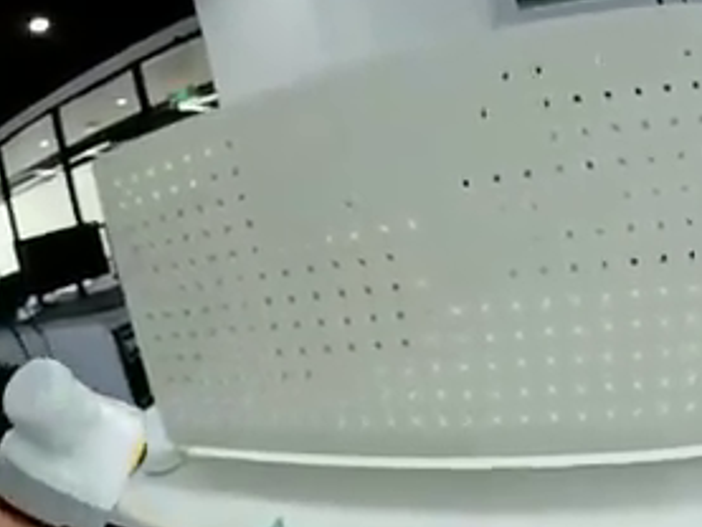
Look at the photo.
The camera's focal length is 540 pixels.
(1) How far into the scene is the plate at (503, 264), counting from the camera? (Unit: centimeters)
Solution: 42.8 centimeters from the camera.
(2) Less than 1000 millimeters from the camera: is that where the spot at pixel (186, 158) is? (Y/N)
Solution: Y
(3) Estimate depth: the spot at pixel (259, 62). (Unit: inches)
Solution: I'd say 110.4 inches.
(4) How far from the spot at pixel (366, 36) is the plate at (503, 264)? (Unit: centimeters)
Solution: Looks like 266.4 centimeters.
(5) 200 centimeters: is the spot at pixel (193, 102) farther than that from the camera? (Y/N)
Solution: Y
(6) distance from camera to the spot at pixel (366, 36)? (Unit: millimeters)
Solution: Roughly 2780 millimeters.
